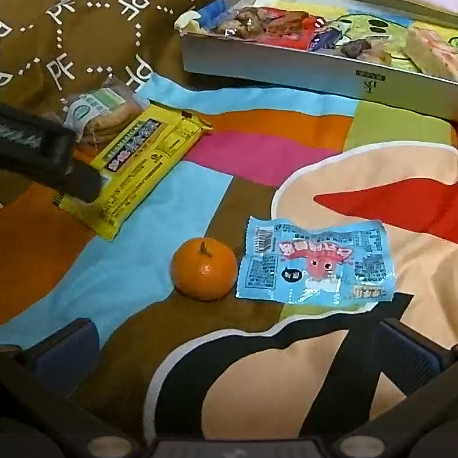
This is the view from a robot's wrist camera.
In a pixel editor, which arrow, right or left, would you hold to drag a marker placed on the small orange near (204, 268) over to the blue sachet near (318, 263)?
right
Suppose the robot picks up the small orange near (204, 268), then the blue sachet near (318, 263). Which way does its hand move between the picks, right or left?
right
